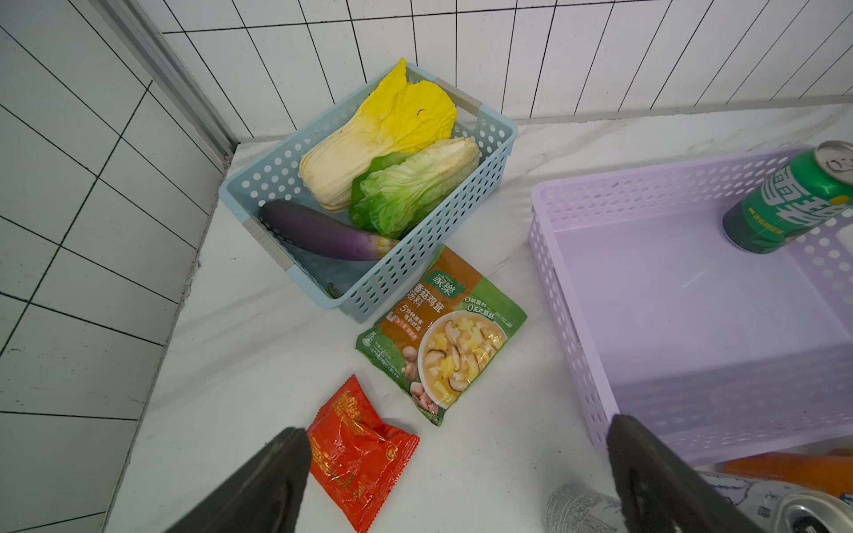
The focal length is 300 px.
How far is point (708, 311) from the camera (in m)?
0.34
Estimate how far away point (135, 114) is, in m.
0.36
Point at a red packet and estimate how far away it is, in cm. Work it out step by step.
Position in the image: (362, 452)
Opposite edges: (316, 416), (391, 488)
Apparent size = sqrt((391 - 316)^2 + (488 - 416)^2) = 104 px
Actual size: about 9.1 cm
Distance from the camera = focal length * actual size / apparent size = 300 * 9.1 / 104 = 26.2 cm
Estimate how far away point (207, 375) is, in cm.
32.2
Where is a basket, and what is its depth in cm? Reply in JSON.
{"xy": [706, 334], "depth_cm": 32.6}
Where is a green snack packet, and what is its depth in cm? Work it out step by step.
Position in the image: (436, 339)
Opposite edges: (396, 383), (490, 282)
Apparent size = sqrt((490 - 396)^2 + (383 - 282)^2) = 138 px
Actual size: about 14.4 cm
Distance from the camera = focal length * actual size / apparent size = 300 * 14.4 / 138 = 31.3 cm
